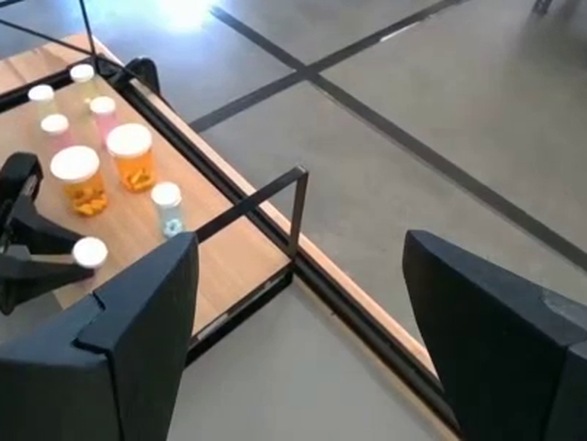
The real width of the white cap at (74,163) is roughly two inches.
